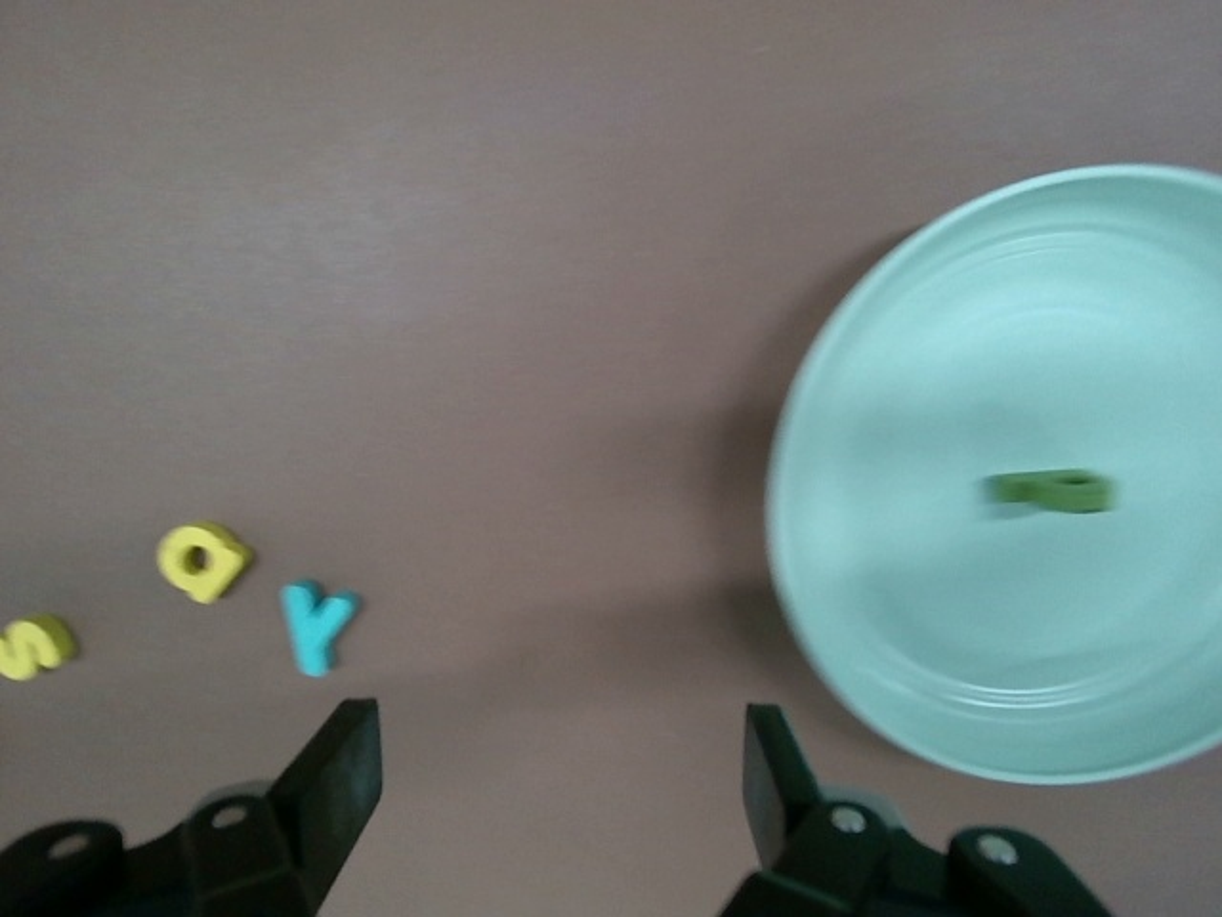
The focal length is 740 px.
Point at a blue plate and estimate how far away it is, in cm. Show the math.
Pixel: (1016, 640)
Endpoints: (994, 193), (994, 776)
Size in pixels = 776 - 193 = 583 px
Real size ≈ 19.1 cm
Distance = focal length · real size / size in pixels = 740 · 19.1 / 583 = 24.2 cm
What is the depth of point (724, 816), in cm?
28.1
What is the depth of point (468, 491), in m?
0.260
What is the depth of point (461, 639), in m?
0.270
